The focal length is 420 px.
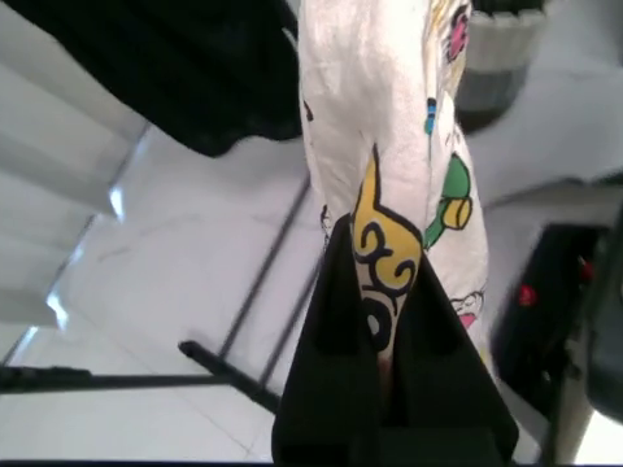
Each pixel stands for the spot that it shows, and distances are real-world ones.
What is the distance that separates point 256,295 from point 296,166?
15.28 inches

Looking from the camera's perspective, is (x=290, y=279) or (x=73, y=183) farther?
(x=73, y=183)

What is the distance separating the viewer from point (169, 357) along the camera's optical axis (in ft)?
3.968

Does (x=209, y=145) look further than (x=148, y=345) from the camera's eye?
No

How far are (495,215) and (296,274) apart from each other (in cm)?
56.1

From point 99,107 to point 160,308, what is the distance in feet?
2.205

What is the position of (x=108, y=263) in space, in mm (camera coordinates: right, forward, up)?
(-661, 1407, -100)

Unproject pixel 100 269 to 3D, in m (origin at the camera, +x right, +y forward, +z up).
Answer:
(-0.690, 1.416, -0.118)

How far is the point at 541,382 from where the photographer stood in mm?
673

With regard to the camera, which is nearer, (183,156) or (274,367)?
(274,367)

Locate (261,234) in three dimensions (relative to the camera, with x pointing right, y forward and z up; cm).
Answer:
(-14.0, 121.6, -0.2)

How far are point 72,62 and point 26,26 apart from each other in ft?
0.485

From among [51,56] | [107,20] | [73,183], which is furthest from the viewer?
[73,183]

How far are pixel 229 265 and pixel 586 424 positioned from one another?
41.39 inches

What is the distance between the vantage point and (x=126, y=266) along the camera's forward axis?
1377mm

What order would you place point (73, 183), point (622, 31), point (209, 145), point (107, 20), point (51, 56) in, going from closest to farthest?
1. point (107, 20)
2. point (209, 145)
3. point (622, 31)
4. point (51, 56)
5. point (73, 183)

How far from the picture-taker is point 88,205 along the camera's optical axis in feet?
4.556

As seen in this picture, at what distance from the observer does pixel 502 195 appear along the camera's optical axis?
0.982 m

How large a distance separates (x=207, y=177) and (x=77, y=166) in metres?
0.419

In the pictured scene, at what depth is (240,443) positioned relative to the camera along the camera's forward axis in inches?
41.27

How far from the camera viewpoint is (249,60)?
0.656 m

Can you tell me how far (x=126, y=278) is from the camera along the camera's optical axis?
136.2cm

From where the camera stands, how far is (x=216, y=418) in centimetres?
109.5
